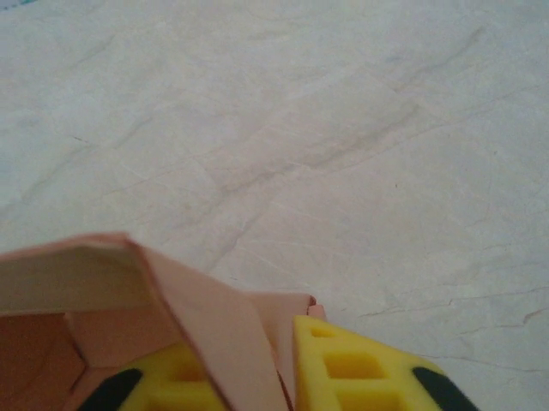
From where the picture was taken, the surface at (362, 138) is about 241 millimetres away.
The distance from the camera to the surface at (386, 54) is 273 millimetres.
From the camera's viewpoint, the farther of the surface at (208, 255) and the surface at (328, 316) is the surface at (208, 255).
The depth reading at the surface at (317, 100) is 264 millimetres.
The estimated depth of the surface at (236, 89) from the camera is 287 millimetres.
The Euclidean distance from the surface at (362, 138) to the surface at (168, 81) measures 185 millimetres.
